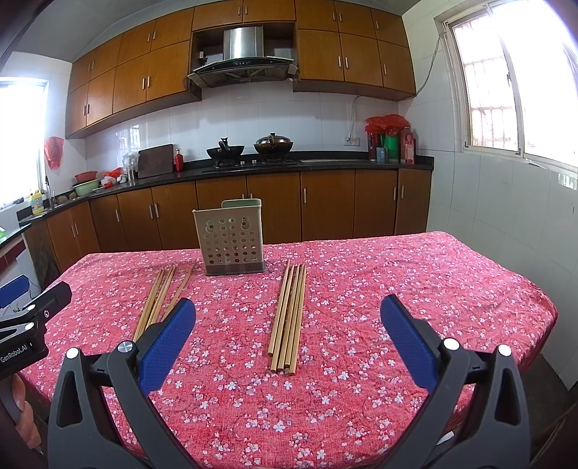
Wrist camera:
the grey perforated utensil holder near [229, 232] width (real): 130 millimetres
the red cloth near [352, 396] range from camera: 193 millimetres
viewer distance to the grey perforated utensil holder near [229, 232]: 428 millimetres
